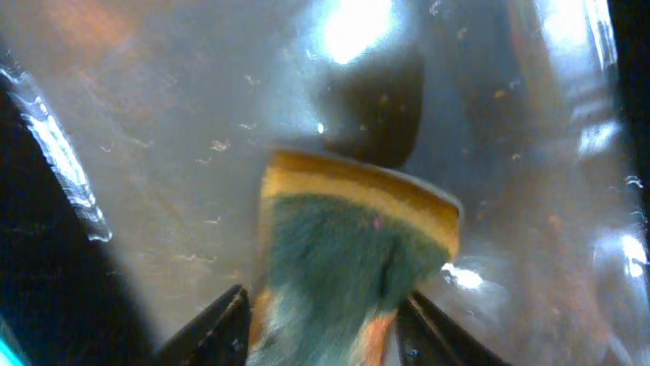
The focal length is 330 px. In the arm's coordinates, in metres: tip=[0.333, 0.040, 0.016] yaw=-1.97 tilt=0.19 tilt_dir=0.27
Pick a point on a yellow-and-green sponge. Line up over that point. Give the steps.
Yellow-and-green sponge: pixel (355, 244)
Going straight down, the gripper lands at: (328, 268)
Gap right in the picture: about 0.010 m
Gap up in the picture: about 0.016 m
Picture right, in the arm's axes = (cos(yaw), sin(yaw)) = (cos(-1.97), sin(-1.97)) = (-0.389, -0.921)
Picture up, in the arm's axes = (-sin(yaw), cos(yaw)) = (0.921, -0.389)
Move = gap right * picture right + gap up * picture up = 0.010 * (-0.389, -0.921) + 0.016 * (0.921, -0.389) = (0.011, -0.015) m
Goal = tip + move = (0.333, 0.040) + (0.011, -0.015) = (0.344, 0.025) m
Distance to move = sqrt(0.011^2 + (-0.015)^2) = 0.019 m
Lined up already (within 0.02 m)? 0.019 < 0.02, so yes
